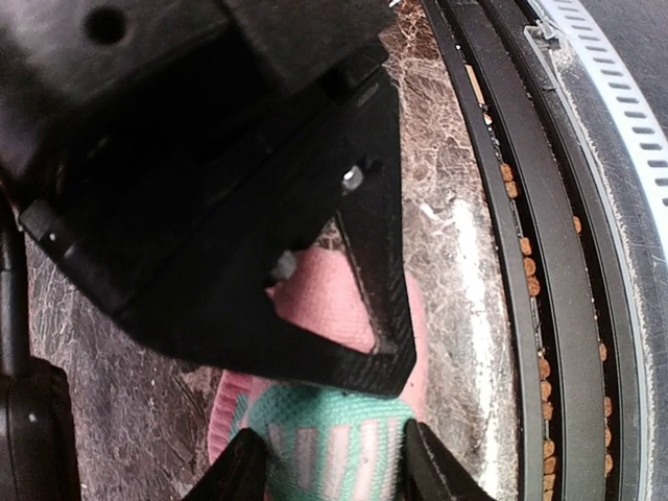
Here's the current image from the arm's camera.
The camera is separated from the spot at pixel (x=405, y=167) by 15.3 cm.
Going straight from the spot at pixel (x=615, y=335) to the spot at pixel (x=394, y=199) covers 12.0 cm.
In terms of distance to the camera, between the spot at pixel (x=615, y=335) and the spot at pixel (x=495, y=98) the larger belongs to the spot at pixel (x=495, y=98).
Comparing how far the spot at pixel (x=576, y=432) and the spot at pixel (x=394, y=199) are from the camera, the nearer is the spot at pixel (x=394, y=199).
The range from the camera to the spot at pixel (x=150, y=358) is 14.3 cm.
The spot at pixel (x=498, y=243) is at a depth of 13.5 cm.
The 3D distance between the spot at pixel (x=498, y=243) and the spot at pixel (x=405, y=167) comes to 5.2 cm.
